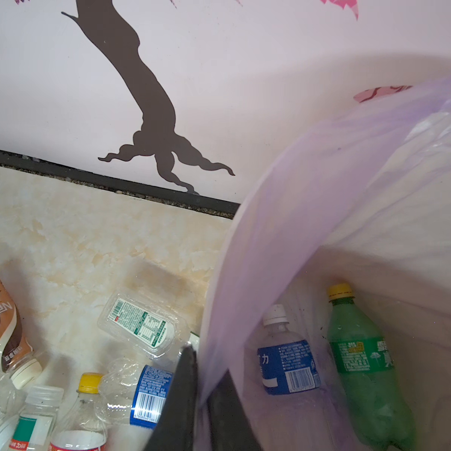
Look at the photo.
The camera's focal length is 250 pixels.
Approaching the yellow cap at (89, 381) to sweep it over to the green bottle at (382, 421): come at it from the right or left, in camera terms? left
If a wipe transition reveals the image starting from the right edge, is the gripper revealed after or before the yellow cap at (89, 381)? before
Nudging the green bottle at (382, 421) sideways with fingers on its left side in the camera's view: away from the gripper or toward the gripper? away from the gripper
